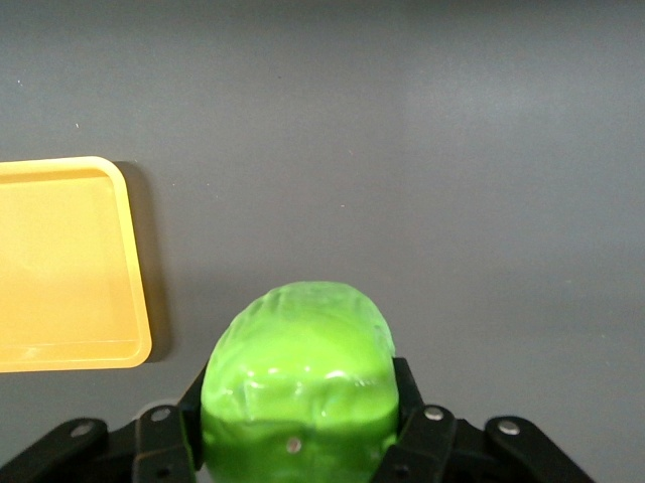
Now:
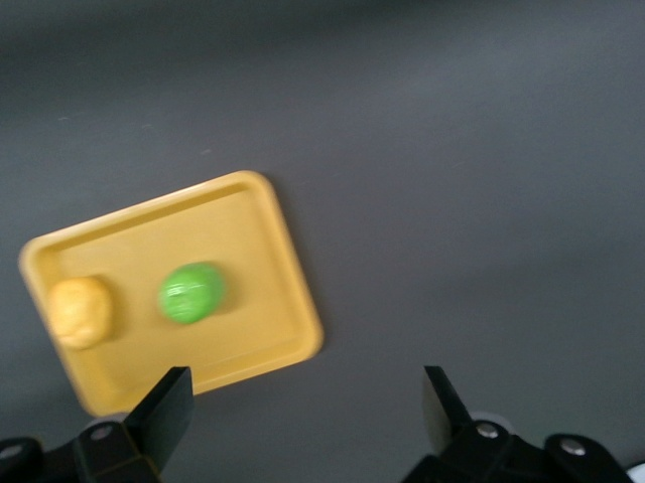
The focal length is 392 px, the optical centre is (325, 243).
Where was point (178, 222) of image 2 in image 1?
[34, 191]
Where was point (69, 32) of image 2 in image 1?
out of view
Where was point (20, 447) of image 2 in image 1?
on the gripper
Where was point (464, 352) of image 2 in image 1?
hidden
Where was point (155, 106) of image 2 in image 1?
[29, 61]
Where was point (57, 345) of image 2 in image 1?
out of view
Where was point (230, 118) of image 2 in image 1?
[106, 96]
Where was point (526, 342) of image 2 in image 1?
hidden
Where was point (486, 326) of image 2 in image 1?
hidden
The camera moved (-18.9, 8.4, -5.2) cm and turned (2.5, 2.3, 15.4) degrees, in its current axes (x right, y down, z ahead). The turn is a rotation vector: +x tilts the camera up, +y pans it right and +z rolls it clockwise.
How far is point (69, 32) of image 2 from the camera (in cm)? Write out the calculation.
Match in image 1: out of view, so can't triangulate
Depth by eye ≈ 48.0 cm
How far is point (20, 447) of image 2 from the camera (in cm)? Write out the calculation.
Match in image 1: it moves with the camera, so can't triangulate
Depth by eye ≈ 9.9 cm
